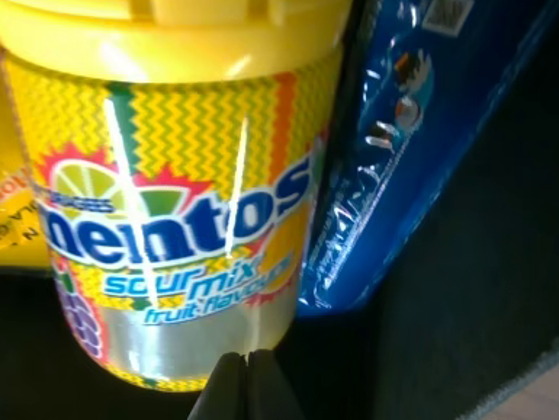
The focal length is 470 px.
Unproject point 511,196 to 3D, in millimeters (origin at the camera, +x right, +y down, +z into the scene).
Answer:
(44, -2, 94)

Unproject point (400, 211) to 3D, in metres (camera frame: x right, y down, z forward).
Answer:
(0.028, 0.000, 0.115)

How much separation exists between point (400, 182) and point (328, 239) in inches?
0.96

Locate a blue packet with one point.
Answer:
(417, 128)

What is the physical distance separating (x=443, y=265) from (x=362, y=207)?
23mm

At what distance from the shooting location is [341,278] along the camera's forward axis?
0.429 feet

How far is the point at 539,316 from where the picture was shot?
8.1 centimetres

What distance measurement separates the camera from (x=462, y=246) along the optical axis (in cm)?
10.8

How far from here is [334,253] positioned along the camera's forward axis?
0.411 ft

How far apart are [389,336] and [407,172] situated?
5.2cm

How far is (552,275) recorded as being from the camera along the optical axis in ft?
0.262

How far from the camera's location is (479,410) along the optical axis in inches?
3.60

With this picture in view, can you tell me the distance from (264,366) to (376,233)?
0.167ft

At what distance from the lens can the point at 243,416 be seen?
0.072 meters

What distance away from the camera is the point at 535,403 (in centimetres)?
25.5
